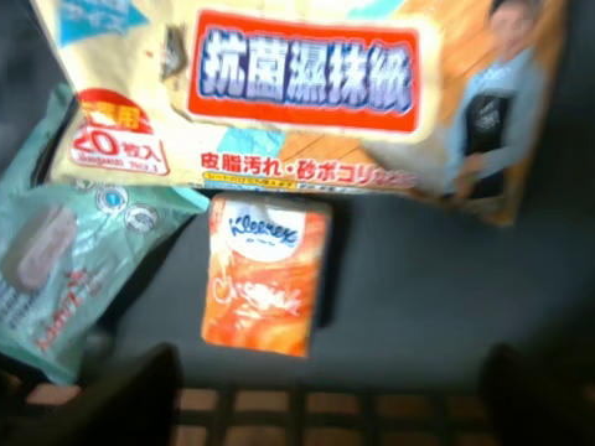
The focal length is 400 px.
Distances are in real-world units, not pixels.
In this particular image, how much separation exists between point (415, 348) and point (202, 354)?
116 mm

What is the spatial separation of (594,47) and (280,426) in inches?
9.20

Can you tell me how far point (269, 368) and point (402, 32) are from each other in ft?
0.578

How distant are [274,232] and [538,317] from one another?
15.1 cm

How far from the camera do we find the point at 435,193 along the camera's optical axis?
158 mm

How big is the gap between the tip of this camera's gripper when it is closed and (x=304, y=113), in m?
0.092

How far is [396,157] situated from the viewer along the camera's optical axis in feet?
0.495

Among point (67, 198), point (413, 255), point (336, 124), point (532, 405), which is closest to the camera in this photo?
point (532, 405)

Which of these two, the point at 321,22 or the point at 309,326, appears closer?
the point at 321,22

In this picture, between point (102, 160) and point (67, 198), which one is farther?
point (67, 198)

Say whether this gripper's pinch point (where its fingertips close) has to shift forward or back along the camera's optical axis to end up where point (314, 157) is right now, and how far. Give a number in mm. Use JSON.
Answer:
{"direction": "forward", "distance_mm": 55}

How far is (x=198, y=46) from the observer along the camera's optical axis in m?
0.148

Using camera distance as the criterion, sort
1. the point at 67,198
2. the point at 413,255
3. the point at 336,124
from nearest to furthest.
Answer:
the point at 336,124, the point at 67,198, the point at 413,255

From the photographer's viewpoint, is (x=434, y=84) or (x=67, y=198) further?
(x=67, y=198)

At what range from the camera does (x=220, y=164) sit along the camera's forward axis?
0.498 feet

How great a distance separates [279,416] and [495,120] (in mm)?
169

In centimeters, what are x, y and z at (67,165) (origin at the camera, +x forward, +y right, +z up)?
(16.2, -8.9, 2.2)

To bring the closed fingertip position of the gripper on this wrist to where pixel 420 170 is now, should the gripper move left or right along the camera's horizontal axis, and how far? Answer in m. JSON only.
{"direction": "right", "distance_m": 0.041}

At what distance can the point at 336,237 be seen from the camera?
20.5 centimetres

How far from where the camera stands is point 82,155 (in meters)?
0.156

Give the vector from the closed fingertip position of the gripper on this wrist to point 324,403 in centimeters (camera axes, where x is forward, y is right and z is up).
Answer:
(11.2, 0.8, -6.0)

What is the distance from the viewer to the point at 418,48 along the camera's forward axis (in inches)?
5.91

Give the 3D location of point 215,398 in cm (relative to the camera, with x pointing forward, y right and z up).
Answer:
(21.2, -4.2, -9.1)

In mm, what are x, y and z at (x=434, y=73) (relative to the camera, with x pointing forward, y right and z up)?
(149, 52, 57)

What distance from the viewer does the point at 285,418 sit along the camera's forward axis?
0.655 feet

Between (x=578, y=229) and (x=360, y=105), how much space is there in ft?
0.457

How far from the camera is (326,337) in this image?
0.217 metres
